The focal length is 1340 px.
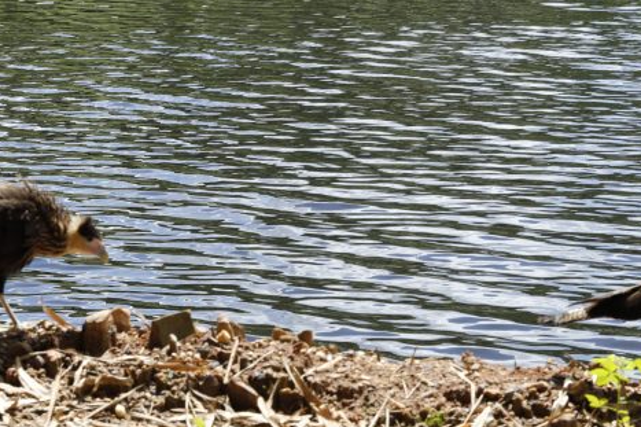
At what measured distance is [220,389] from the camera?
24.4 feet

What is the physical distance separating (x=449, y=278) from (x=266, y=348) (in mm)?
5016

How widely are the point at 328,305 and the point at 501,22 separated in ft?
57.6

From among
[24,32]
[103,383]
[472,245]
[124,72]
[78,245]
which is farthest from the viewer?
[24,32]

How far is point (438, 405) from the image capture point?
7319mm

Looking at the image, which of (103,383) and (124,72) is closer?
(103,383)

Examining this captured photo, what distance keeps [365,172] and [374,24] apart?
507 inches

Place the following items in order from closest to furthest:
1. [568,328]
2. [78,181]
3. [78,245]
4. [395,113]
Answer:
[78,245], [568,328], [78,181], [395,113]

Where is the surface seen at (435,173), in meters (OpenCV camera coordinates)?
(1.46, -0.50, 16.93)

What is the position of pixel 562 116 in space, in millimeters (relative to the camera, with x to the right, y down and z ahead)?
(3640, -1471, 20094)

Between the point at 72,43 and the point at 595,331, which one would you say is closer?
the point at 595,331

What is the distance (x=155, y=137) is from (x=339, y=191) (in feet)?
14.0

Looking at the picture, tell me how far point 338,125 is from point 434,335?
8939mm

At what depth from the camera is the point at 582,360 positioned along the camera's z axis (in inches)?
412

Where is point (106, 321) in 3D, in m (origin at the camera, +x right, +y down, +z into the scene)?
(-1.34, 0.68, 8.46)

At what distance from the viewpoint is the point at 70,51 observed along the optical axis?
88.7 feet

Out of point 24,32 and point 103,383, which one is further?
point 24,32

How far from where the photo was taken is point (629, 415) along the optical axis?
7223 millimetres

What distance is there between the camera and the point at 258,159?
710 inches

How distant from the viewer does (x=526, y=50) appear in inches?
1000

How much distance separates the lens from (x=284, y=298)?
12.5m

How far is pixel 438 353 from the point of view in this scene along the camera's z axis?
10838 mm

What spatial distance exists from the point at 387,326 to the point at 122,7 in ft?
74.1
